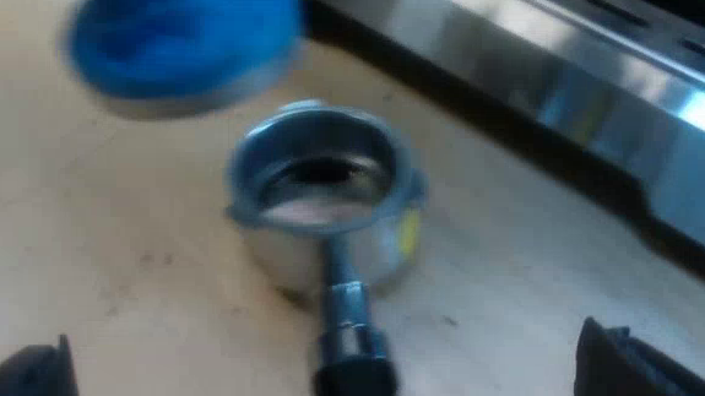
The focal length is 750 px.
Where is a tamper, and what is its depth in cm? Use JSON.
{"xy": [183, 19], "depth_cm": 14.0}
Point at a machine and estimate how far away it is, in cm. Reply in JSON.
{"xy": [557, 43], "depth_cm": 25.2}
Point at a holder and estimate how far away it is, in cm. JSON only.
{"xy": [325, 198], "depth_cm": 25.5}
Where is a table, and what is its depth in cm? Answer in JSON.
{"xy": [103, 277], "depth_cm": 25.2}
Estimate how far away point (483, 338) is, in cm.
23.9
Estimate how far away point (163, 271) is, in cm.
25.4
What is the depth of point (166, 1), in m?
0.139
